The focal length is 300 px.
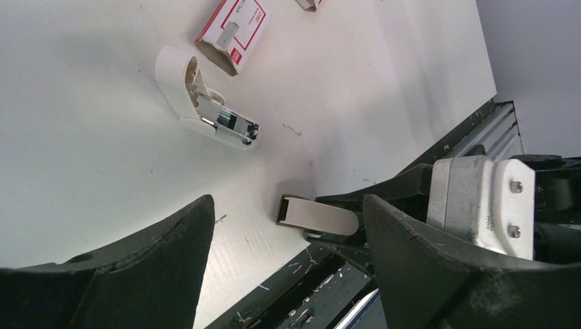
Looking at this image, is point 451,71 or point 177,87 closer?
point 177,87

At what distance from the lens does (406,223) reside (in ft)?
0.336

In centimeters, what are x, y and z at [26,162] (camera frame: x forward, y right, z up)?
(16.4, -15.0, 0.2)

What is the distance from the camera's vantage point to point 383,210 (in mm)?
119

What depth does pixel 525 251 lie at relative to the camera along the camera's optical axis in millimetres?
127

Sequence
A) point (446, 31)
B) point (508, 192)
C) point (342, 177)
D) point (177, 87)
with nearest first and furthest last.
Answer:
point (508, 192) → point (177, 87) → point (342, 177) → point (446, 31)

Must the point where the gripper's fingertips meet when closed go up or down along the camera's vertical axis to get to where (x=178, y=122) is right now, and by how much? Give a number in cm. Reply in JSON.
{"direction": "up", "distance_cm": 5.0}

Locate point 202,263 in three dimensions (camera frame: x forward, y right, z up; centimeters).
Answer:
(12.7, -3.9, -4.2)

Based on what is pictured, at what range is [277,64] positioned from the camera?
27.1 cm

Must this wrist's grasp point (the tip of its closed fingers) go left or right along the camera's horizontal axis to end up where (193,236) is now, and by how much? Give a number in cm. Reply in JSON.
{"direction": "left", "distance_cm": 3.7}

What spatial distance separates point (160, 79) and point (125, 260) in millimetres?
111

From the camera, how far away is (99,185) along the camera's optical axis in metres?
0.184

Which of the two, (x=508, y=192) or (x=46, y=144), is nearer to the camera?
(x=508, y=192)

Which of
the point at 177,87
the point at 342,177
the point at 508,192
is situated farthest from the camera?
the point at 342,177

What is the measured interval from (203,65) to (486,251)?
21.9 cm

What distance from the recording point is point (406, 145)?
0.387m

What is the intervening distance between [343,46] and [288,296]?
26.8cm

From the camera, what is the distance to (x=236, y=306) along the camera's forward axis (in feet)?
0.824

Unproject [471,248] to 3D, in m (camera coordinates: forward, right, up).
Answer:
(0.081, 0.049, -0.023)

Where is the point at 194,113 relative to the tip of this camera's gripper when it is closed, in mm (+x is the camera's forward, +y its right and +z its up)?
(44, -63, 52)

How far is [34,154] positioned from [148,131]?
0.062m

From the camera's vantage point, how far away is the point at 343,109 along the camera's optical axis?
32.0 cm

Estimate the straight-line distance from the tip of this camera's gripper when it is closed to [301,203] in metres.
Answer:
0.095

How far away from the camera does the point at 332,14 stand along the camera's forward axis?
12.55 inches

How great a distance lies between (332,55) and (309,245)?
7.94 inches

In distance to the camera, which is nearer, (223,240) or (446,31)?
(223,240)
